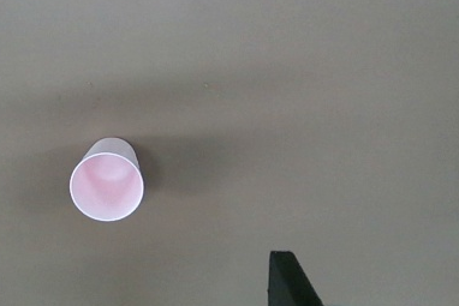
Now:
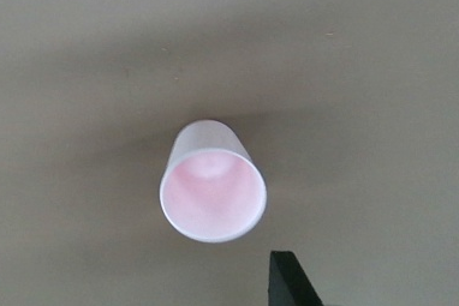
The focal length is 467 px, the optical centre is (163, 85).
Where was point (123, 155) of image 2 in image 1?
[48, 157]
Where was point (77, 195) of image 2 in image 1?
[10, 184]
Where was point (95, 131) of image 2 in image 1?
[29, 137]
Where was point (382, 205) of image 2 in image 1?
[235, 211]
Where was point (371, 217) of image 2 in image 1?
[227, 220]
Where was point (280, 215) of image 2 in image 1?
[161, 213]
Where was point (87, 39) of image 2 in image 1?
[30, 69]
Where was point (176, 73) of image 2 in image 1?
[92, 100]
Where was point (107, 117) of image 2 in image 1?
[39, 127]
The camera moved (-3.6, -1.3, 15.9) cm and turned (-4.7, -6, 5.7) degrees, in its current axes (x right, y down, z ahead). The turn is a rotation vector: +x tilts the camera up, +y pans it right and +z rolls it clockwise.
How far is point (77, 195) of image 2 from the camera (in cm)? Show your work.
Same point in image 1: (10, 184)
Lens distortion: small
With the camera's turn undone = (10, 184) rotated by (4.7, 6, -5.7) degrees = (72, 154)
Disparity in y = 154 - 195 = -41 px
Pixels from centre = 154 - 85 = 69 px
Depth = (focal length × move down - pixels from centre × move ahead) / disparity = (467 × (-1.3) - 69 × 15.9) / (-41) = (-607.1 - 1097.1) / (-41) = -1704.2 / (-41) = 41.6 cm
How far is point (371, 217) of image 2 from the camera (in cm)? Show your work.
Same point in image 1: (227, 220)
Lens distortion: small
With the camera's turn undone = (227, 220) rotated by (4.7, 6, -5.7) degrees = (287, 172)
Disparity in x = 287 - 371 = -84 px
Pixels from centre = 287 - 163 = 124 px
Depth = (focal length × move right - pixels from centre × move ahead) / disparity = (467 × (-3.6) - 124 × 15.9) / (-84) = (-1681.2 - 1971.6) / (-84) = -3652.8 / (-84) = 43.5 cm
